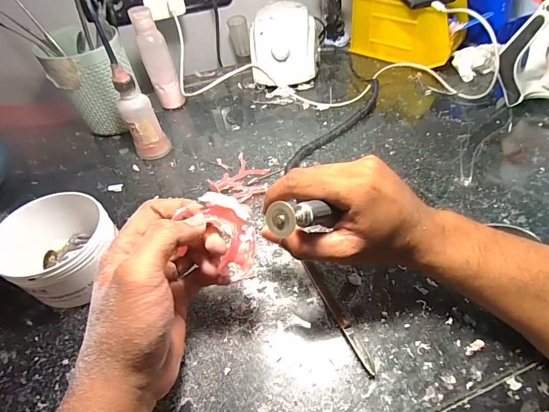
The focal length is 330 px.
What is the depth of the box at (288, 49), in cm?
53.0
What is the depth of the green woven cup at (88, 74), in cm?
43.8
